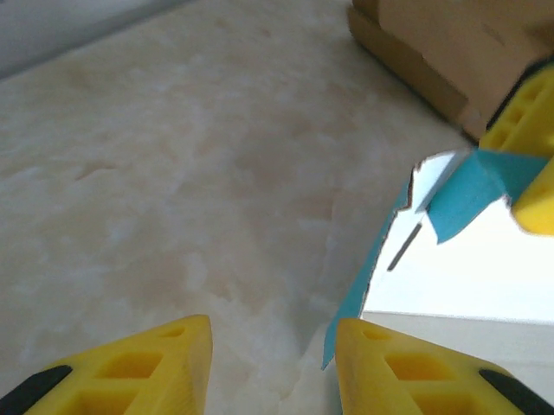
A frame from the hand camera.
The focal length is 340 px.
**Question:** Teleop check — nudging the hand 4 centimetres forward, would it still be short of the paper box at pixel (x=435, y=289)?
**Answer:** Yes

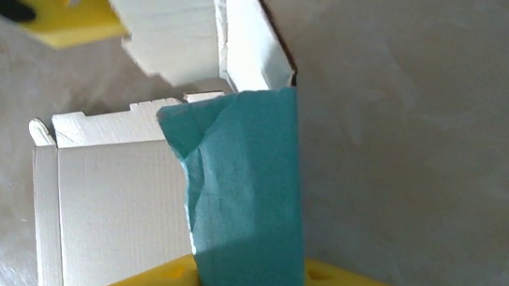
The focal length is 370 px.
**Question:** Teleop check — nudging the hand 20 centimetres forward, would it still be short of the box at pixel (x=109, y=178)?
**Answer:** No

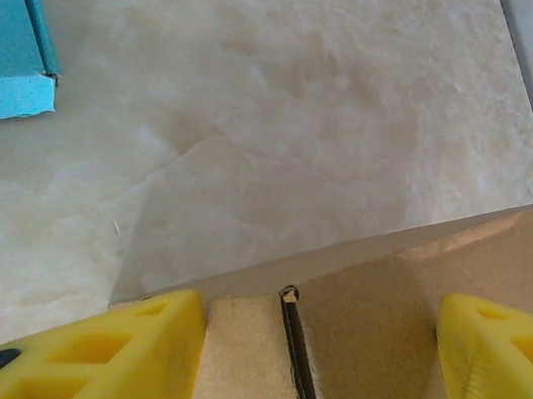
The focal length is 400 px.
**Question:** Teleop check — nudging the hand 14 centimetres forward, would it still be short of the teal box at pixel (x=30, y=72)?
**Answer:** No

